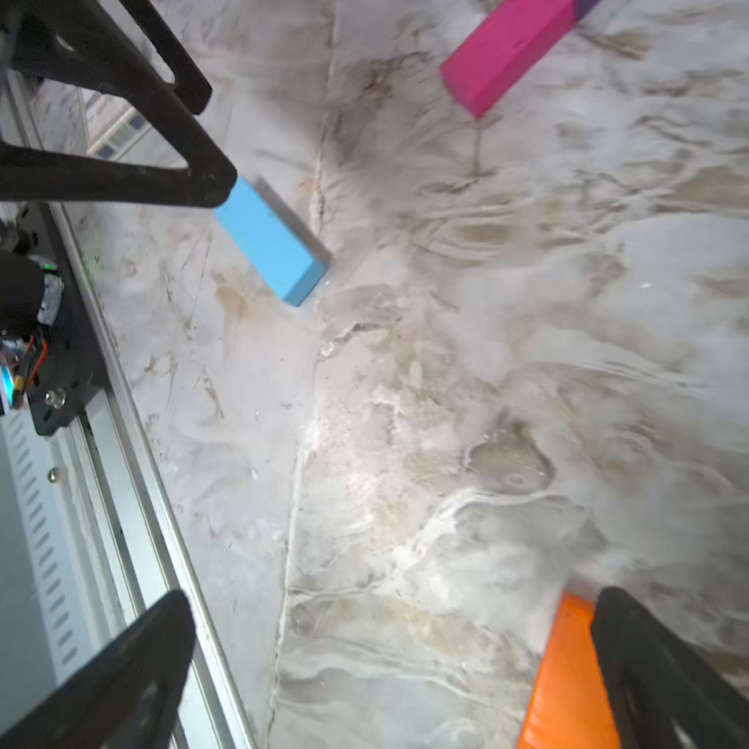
The axial distance from the jaws to the blue block at column 281, row 258 is 17.0 cm.
The off-center distance of the blue block at column 281, row 258 from the gripper centerline is 6.5 cm left.
